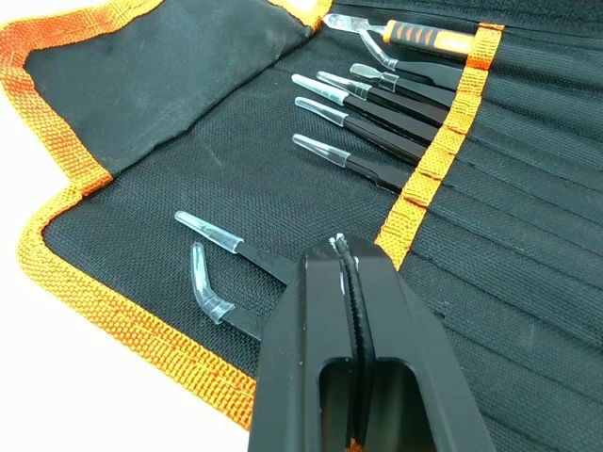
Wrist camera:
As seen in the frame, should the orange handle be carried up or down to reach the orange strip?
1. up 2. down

2.

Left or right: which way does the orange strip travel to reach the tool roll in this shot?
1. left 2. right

1.

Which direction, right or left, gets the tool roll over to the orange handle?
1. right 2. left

1.

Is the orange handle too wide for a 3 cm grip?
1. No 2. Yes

1.

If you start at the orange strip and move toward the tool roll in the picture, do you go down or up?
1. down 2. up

2.

